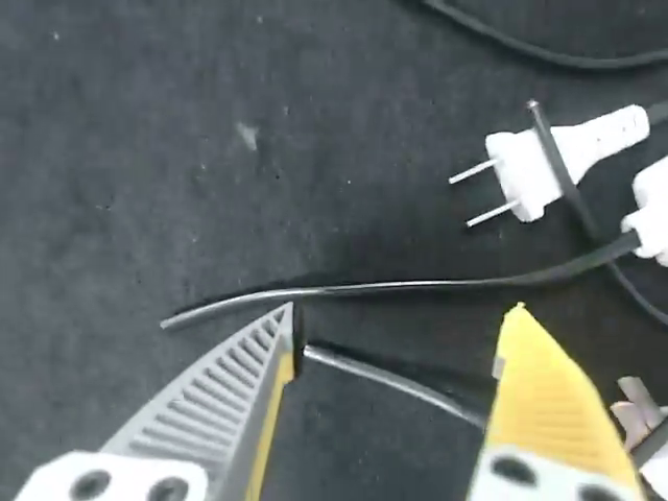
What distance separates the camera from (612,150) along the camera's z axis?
0.123m

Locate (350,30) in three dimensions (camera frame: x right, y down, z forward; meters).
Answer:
(0.007, -0.057, 0.126)

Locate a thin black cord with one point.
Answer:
[418, 287]

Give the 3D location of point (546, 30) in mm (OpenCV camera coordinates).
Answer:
(58, -56, 124)

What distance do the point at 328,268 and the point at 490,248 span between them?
4.7 centimetres

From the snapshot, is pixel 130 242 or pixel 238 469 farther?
pixel 130 242

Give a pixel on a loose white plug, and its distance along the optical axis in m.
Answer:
[543, 172], 0.120 m

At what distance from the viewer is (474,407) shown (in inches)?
5.73

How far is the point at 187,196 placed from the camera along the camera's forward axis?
0.448ft

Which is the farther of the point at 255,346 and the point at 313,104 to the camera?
the point at 313,104

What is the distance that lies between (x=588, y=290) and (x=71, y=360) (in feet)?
0.515

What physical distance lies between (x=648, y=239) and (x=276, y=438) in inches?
4.70

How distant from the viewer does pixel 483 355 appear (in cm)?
14.2

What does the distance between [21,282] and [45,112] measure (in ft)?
0.169

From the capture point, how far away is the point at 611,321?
0.455ft

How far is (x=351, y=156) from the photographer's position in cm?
13.2

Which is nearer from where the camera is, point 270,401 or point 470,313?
point 270,401

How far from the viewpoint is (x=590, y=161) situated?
0.122 m

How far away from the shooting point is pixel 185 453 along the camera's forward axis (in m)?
0.079
